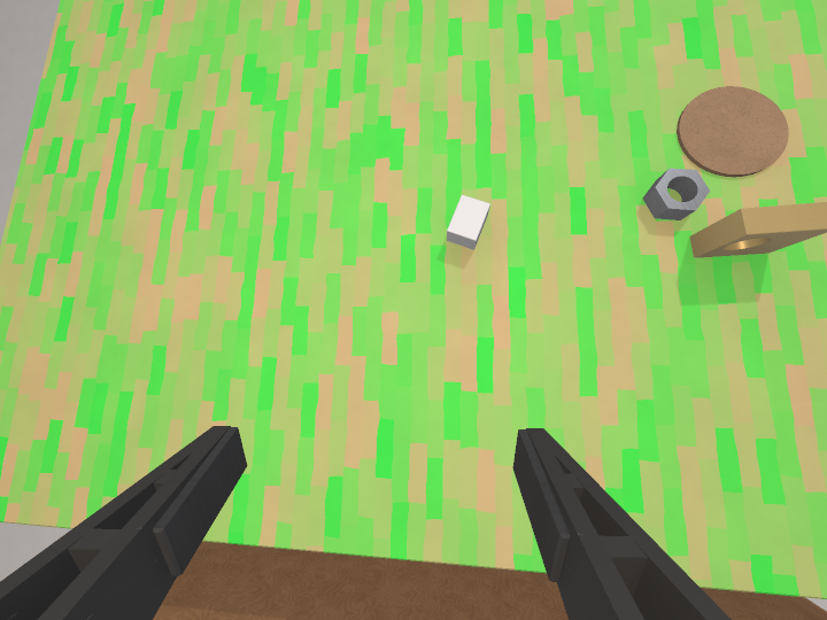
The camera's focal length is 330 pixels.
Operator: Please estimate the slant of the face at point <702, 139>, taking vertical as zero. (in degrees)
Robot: 90
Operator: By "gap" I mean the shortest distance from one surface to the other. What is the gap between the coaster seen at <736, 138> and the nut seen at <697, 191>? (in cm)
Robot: 2.3
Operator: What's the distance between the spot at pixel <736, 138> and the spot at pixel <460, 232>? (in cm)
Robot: 27.5
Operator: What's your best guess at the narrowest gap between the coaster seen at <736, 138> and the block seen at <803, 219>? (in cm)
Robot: 5.4
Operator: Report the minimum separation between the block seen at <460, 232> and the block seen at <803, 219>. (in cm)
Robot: 18.3
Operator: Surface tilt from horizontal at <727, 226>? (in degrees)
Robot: 90
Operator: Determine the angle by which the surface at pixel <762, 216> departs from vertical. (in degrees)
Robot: 90
